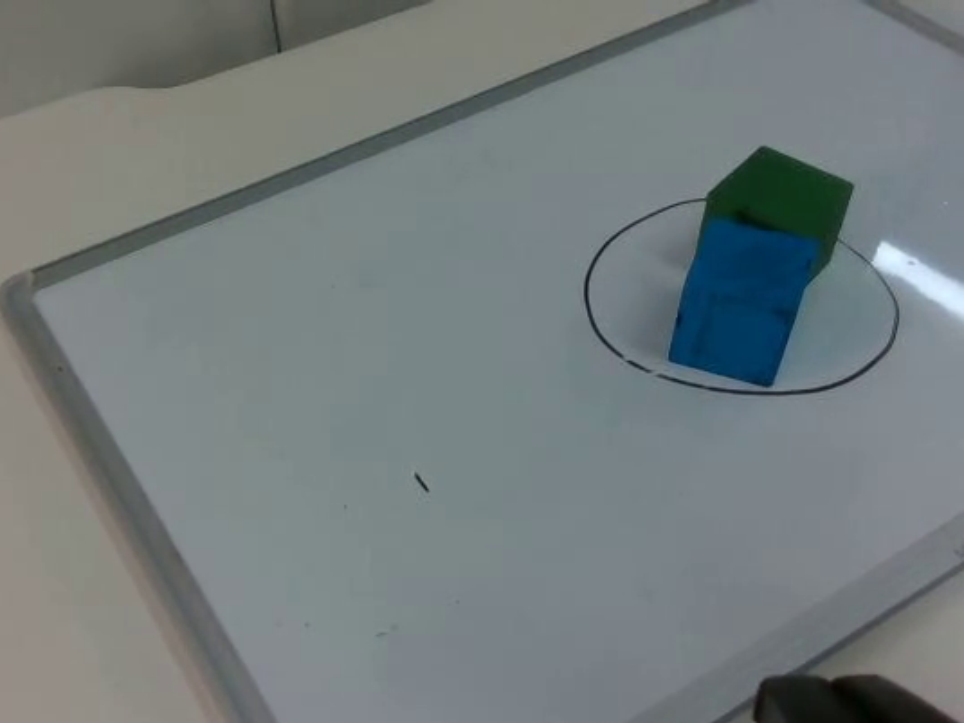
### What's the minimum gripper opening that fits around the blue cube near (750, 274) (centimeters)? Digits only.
4.7

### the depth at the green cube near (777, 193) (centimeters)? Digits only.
51.8

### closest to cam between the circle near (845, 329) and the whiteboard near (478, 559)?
whiteboard

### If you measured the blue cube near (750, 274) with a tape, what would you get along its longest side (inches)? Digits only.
2.6

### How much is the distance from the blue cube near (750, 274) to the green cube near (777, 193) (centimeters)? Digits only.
5.9

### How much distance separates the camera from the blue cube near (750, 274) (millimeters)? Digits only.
485

